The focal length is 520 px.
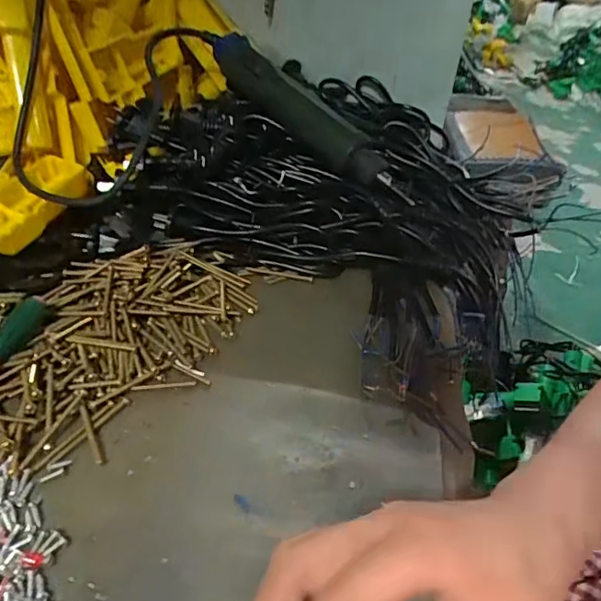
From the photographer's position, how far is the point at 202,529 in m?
0.272

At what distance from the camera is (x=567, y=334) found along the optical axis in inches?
59.83

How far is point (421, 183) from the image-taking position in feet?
1.759

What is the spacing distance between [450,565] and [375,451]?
0.131 m

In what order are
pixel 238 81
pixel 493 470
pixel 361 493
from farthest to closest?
pixel 493 470 > pixel 238 81 > pixel 361 493

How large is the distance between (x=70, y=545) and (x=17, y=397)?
0.110 metres

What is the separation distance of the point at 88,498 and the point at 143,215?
10.83 inches

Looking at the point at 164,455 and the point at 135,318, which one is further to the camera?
the point at 135,318

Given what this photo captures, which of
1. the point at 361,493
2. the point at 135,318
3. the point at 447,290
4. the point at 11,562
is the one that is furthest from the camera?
the point at 447,290

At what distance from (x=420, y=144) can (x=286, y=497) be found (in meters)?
0.399

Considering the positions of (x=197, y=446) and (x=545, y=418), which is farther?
(x=545, y=418)

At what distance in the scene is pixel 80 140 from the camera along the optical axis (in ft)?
1.658

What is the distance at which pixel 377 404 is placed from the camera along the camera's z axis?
340 mm

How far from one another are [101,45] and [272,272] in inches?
10.96

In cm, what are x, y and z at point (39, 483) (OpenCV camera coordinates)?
(-14.4, 10.1, 28.6)

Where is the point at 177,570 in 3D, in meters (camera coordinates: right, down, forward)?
(-0.061, 0.133, 0.256)

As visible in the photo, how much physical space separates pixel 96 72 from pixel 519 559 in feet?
1.672

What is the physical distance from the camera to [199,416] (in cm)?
33.0

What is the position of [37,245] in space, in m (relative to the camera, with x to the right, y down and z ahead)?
(-0.215, -0.045, 0.424)

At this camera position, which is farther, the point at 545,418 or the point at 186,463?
the point at 545,418

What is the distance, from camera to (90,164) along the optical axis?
20.11 inches

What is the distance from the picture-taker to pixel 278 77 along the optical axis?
48.9cm

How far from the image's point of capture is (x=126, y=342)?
36.1 centimetres
